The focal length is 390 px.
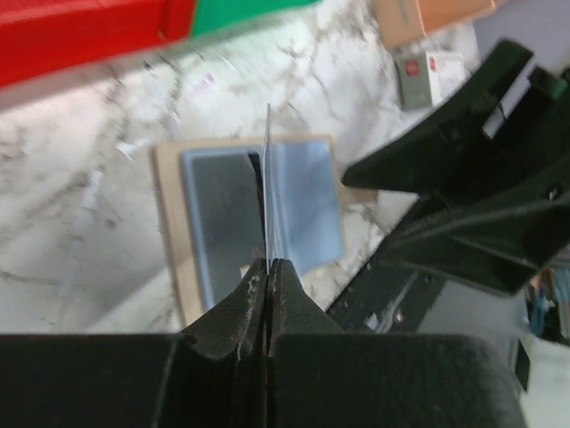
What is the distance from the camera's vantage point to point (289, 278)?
4.60 inches

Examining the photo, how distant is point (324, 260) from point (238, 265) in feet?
0.290

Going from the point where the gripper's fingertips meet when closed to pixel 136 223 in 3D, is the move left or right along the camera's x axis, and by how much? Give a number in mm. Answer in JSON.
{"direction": "left", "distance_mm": 71}

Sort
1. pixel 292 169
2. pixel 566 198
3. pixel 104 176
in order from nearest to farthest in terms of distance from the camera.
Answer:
pixel 566 198 → pixel 104 176 → pixel 292 169

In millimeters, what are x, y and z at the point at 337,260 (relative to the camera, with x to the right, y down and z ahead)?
(45, 40, 326)

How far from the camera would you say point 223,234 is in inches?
8.93

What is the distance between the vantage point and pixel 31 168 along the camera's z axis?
16.5 centimetres

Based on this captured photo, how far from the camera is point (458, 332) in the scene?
523mm

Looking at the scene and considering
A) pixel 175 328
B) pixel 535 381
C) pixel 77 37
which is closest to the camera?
pixel 77 37

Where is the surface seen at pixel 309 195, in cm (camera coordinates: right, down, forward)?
(1.8, -1.3, 28.9)

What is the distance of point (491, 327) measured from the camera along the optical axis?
63.5 centimetres

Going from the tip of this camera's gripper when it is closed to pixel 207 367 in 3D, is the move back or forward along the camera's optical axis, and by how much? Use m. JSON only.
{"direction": "back", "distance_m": 0.107}

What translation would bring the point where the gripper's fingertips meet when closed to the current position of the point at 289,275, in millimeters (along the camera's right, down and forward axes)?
(6, -1, -29)

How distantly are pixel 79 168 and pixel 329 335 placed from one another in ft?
0.585

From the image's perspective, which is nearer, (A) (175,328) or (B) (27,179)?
(B) (27,179)

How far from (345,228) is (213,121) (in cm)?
15.6

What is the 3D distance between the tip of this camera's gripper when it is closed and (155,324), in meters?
0.094

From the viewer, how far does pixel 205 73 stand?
0.757 ft

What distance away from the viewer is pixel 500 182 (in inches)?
8.61

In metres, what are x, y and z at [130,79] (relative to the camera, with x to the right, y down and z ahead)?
(-0.078, -0.068, 0.197)

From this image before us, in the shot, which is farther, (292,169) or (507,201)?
(292,169)

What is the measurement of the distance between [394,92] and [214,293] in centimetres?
29.5

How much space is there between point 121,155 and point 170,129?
32mm

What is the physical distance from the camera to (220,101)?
0.238 meters

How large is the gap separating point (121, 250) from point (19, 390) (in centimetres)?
17.3

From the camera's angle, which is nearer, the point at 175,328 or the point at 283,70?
the point at 175,328

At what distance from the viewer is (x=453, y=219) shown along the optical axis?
7.07 inches
